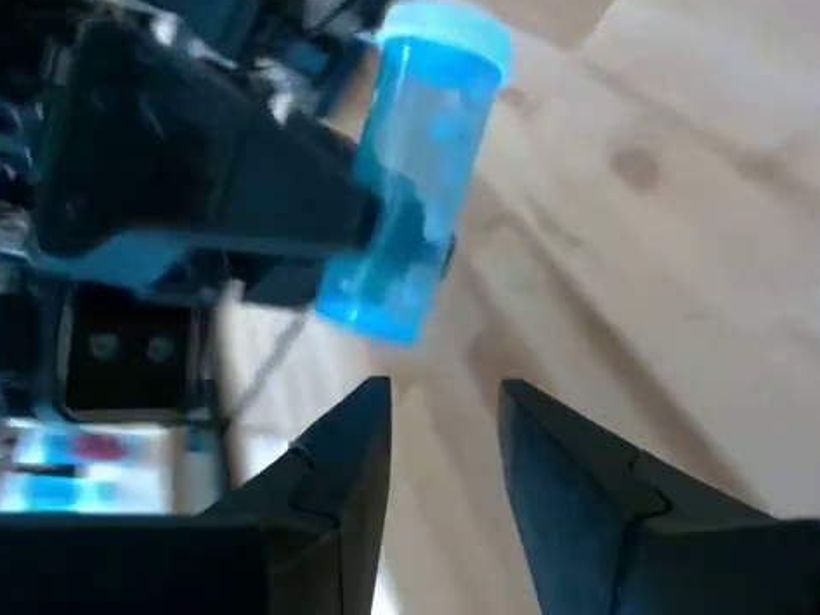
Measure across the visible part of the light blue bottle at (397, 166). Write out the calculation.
Real size: about 2.3 cm
Opposite edges: (356, 157), (466, 181)
Size in pixels = sqrt((466 - 356)^2 + (181 - 157)^2) = 113 px
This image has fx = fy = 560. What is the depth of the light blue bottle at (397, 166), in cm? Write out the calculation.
Distance from the camera = focal length * real size / size in pixels = 560 * 2.3 / 113 = 11.4 cm
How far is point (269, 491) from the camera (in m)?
0.063
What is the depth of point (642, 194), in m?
0.282
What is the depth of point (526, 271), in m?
0.332
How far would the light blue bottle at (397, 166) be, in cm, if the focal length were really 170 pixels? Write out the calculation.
Distance from the camera = focal length * real size / size in pixels = 170 * 2.3 / 113 = 3.5 cm
